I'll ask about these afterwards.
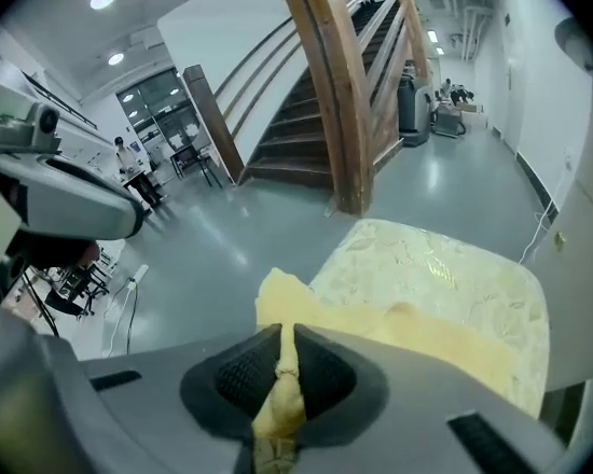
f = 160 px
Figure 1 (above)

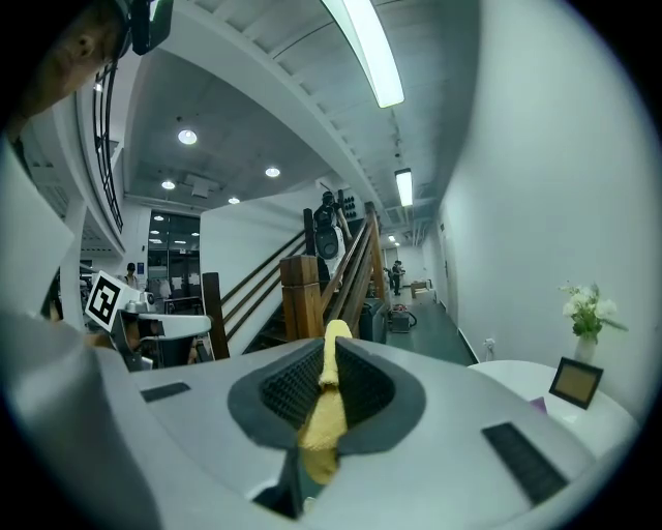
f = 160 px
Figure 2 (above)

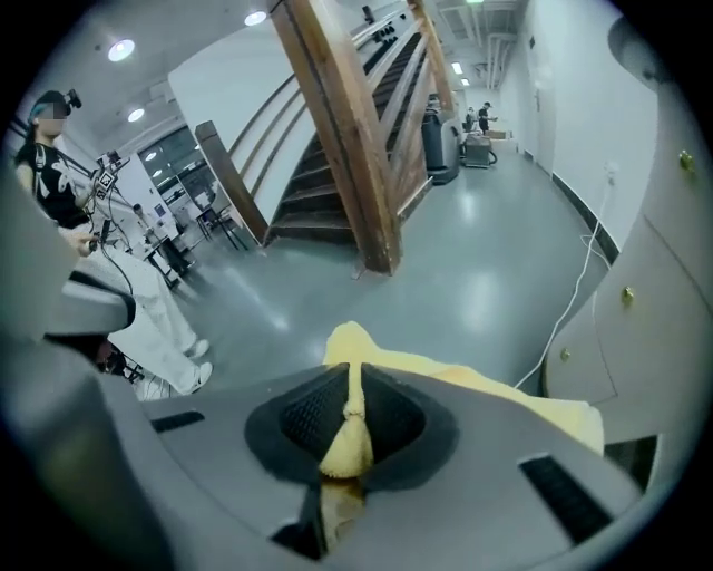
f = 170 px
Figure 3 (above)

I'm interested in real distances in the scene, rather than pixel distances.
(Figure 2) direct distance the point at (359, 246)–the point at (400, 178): 1.02 meters
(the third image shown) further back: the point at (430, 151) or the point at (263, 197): the point at (263, 197)
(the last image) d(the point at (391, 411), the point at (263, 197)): 1.93 meters
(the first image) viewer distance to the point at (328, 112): 0.57 meters
